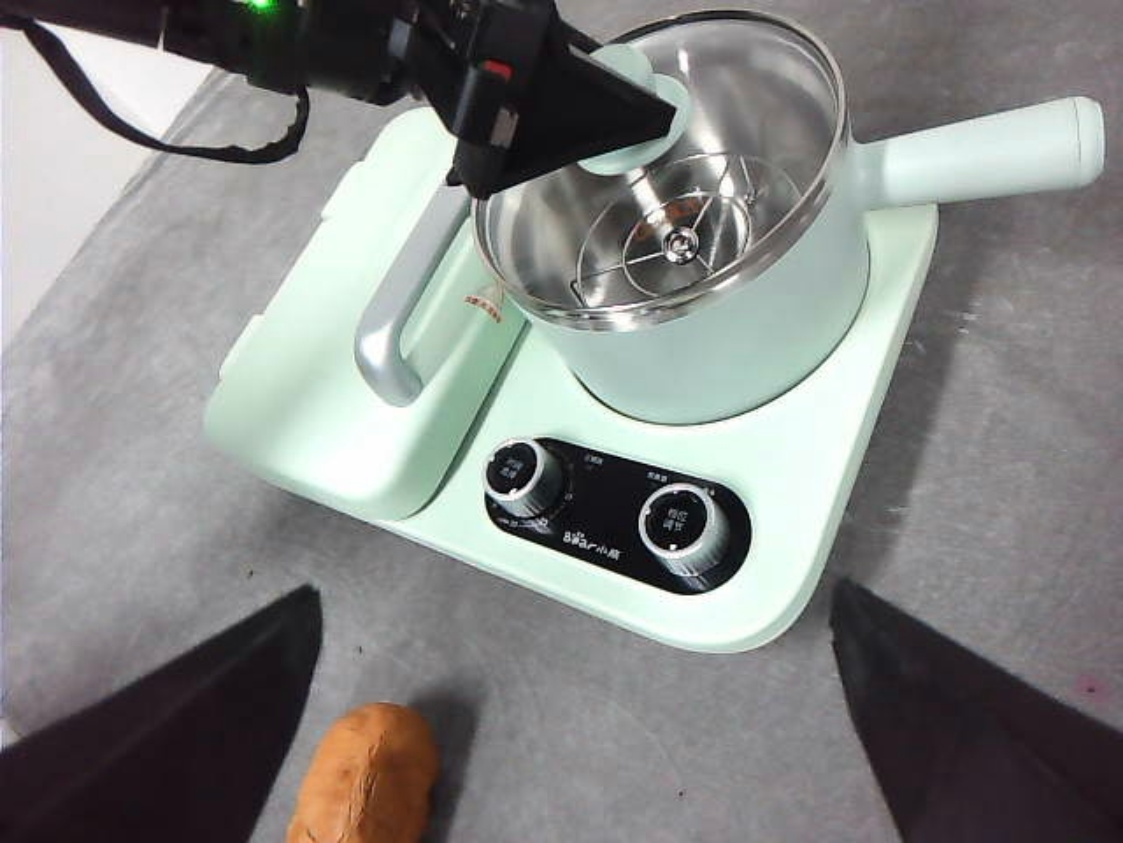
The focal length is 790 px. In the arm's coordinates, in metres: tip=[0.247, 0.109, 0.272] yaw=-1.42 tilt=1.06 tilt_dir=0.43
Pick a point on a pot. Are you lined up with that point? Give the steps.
Pot: pixel (734, 297)
Spot straight below the gripper: (862, 838)
Error right in the picture ≈ 0.011 m, ignoring height (the point only appears left of the landing spot because of the viewpoint)
Error up in the picture ≈ 0.154 m
Picture right, in the arm's axes = (cos(yaw), sin(yaw)) = (cos(-1.42), sin(-1.42)) = (0.150, -0.989)
Picture up, in the arm's axes = (-sin(yaw), cos(yaw)) = (0.989, 0.150)
Move = error right · picture right + error up · picture up = 0.011 · (0.150, -0.989) + 0.154 · (0.989, 0.150) = (0.154, 0.012) m
Goal = tip + move = (0.247, 0.109) + (0.154, 0.012) = (0.401, 0.121) m
Distance to move = √(0.154² + 0.012²) = 0.154 m
Lined up (within 0.02 m)? 0.154 ≥ 0.02, so no
